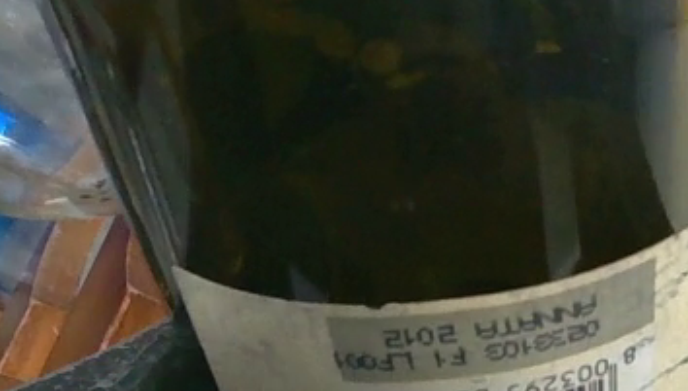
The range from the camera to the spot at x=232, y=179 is 0.079m.
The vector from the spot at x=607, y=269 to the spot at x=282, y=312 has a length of 0.031m.
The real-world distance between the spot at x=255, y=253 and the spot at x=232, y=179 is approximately 0.008m.
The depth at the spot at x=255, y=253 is 0.082m.
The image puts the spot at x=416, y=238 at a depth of 0.075m.
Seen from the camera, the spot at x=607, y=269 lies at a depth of 0.076m.
